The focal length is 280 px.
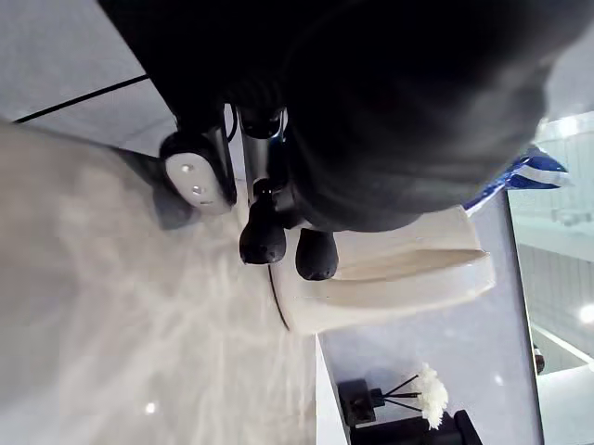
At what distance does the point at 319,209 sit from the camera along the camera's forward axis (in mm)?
80

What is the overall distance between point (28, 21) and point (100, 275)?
504 mm

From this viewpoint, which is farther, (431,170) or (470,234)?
(470,234)

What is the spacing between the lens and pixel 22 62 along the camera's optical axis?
356 millimetres

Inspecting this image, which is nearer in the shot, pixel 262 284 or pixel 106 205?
pixel 106 205

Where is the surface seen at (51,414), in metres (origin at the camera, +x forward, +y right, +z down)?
(0.061, -0.056, 0.040)

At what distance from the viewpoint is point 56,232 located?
0.07m

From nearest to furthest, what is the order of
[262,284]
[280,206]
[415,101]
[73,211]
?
[415,101] → [73,211] → [280,206] → [262,284]

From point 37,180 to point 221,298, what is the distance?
0.272 feet

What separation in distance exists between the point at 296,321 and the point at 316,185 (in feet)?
0.48

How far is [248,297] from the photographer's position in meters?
0.16

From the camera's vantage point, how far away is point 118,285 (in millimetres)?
82

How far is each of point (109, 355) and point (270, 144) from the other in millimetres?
82

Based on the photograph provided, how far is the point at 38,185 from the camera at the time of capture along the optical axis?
0.06 m

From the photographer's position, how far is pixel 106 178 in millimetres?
81

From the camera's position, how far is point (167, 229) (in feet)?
0.34

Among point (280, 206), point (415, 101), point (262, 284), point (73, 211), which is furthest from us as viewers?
point (262, 284)

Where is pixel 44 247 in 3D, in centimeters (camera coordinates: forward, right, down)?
(6.5, -6.1, 0.3)

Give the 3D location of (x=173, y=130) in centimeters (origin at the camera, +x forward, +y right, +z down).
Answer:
(37.0, -17.4, -13.9)

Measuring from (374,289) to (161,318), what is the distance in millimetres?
128

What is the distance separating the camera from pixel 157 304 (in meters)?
0.10

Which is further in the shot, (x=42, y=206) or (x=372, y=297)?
(x=372, y=297)
